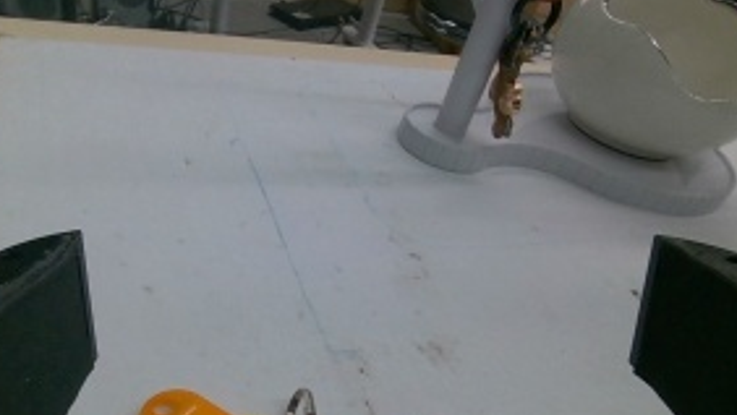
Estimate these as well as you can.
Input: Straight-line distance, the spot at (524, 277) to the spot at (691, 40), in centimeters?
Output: 25.7 cm
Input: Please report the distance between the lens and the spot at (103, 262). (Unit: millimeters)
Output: 214 mm
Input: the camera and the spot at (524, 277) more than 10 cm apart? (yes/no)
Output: yes
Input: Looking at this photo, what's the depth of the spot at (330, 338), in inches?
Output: 8.5 in
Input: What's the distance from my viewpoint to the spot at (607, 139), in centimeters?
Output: 39.0 cm
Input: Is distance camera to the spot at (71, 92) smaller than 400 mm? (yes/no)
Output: yes
